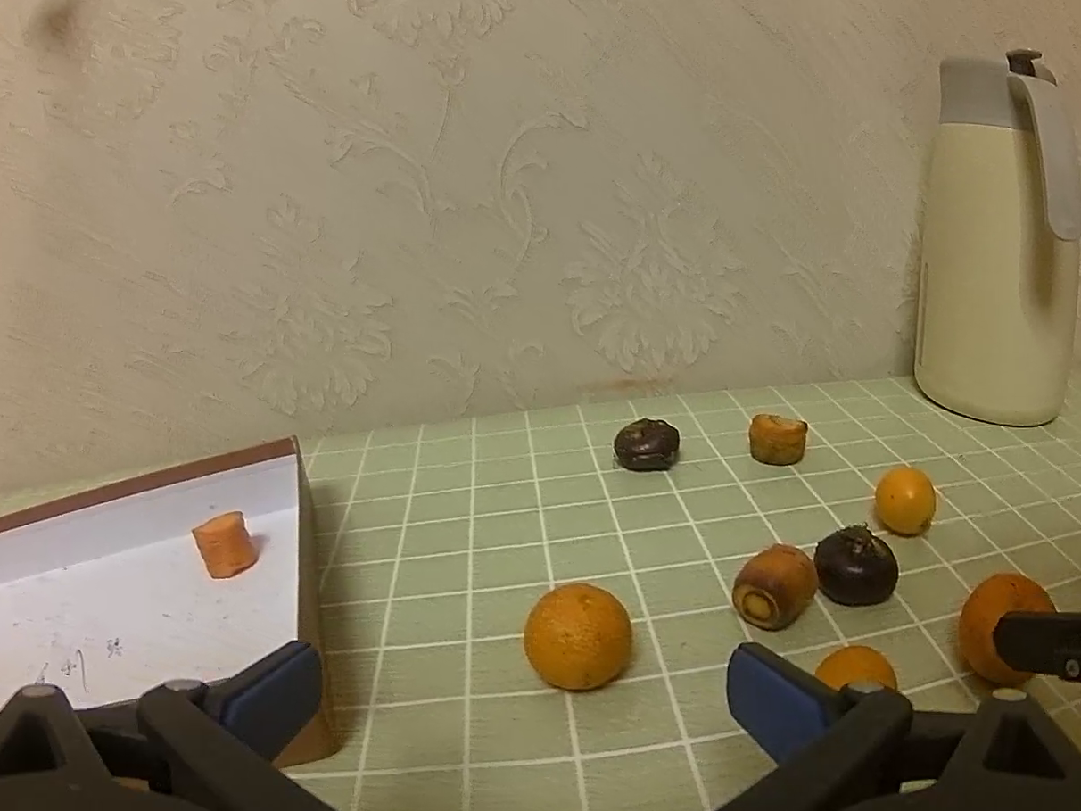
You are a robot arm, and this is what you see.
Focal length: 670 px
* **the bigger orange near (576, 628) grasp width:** 0.039 meters
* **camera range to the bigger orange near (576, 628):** 0.230 meters
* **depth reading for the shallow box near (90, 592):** 0.323 meters
